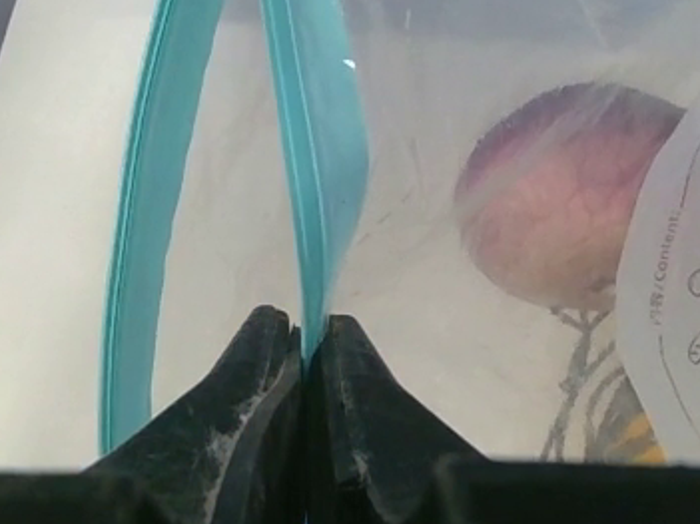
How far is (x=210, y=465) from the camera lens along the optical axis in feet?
0.266

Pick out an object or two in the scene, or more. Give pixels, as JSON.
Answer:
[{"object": "clear zip-top bag", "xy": [599, 144]}]

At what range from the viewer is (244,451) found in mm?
84

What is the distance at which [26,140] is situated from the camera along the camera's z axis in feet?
2.139

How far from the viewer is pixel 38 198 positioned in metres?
0.627

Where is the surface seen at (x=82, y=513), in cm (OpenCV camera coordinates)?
(-1.1, 1.1, 3.7)

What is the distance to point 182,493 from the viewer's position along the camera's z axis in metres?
0.073

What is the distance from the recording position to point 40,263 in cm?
61.2

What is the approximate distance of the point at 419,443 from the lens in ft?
0.291

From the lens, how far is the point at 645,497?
3.4 centimetres

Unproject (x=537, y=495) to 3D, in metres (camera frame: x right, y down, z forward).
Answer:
(0.007, 0.009, 0.034)
